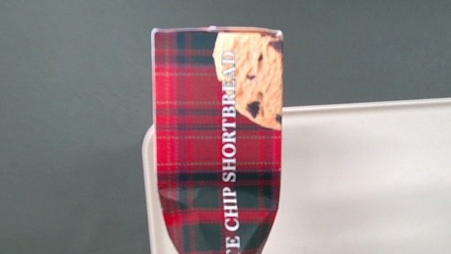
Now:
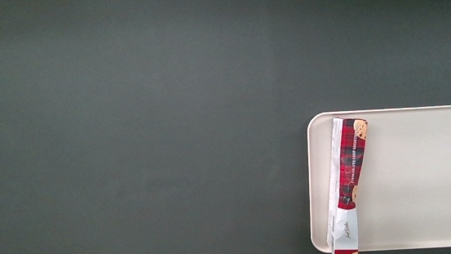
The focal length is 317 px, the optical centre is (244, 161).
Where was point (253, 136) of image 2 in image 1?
[63, 162]
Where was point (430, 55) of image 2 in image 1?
[373, 20]
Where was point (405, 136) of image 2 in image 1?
[338, 162]
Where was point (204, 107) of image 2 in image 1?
out of view
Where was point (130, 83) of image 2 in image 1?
out of view
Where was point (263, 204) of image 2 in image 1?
out of view
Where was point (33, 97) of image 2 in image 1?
out of view
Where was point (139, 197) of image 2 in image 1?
out of view
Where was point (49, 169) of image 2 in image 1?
out of view
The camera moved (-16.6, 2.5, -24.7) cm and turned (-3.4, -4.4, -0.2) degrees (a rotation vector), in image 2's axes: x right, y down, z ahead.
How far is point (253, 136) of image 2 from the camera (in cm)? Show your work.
Same point in image 1: (63, 162)
Lens distortion: small
With the camera's turn undone = (63, 162) rotated by (3.4, 4.4, 0.2) degrees = (94, 143)
Shift in x = 94 − 253 = -159 px
Pixels from centre = 94 − 244 = -150 px
Depth = (focal length × move right − pixels from centre × move ahead) ÷ shift = (317 × (-16.6) − (-150) × (-24.7)) ÷ (-159) = (-5262.2 − 3705) ÷ (-159) = -8967.2 ÷ (-159) = 56.4 cm
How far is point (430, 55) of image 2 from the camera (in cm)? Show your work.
Same point in image 1: (373, 20)
Lens distortion: small
With the camera's turn undone = (373, 20) rotated by (3.4, 4.4, 0.2) degrees = (407, -8)
Shift in y = -8 − 55 = -63 px
Pixels from centre = -8 − 161 = -169 px
Depth = (focal length × move down − pixels from centre × move ahead) ÷ shift = (317 × 2.5 − (-169) × (-24.7)) ÷ (-63) = (792.5 − 4174.3) ÷ (-63) = -3381.8 ÷ (-63) = 53.7 cm
